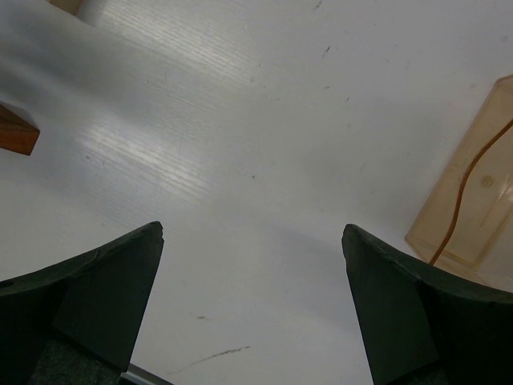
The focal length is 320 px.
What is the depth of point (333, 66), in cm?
26.2
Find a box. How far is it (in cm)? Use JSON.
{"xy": [469, 201], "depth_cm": 26.9}
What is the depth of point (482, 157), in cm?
26.1
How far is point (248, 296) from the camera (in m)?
0.311
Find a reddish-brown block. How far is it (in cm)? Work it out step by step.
Pixel: (14, 128)
Endpoints: (10, 150), (20, 117)
Span in pixels = √((20 − 10)² + (150 − 117)²) = 34 px
Real span ≈ 3.3 cm
Depth = focal length × real span / span in pixels = 320 × 3.3 / 34 = 31.1 cm
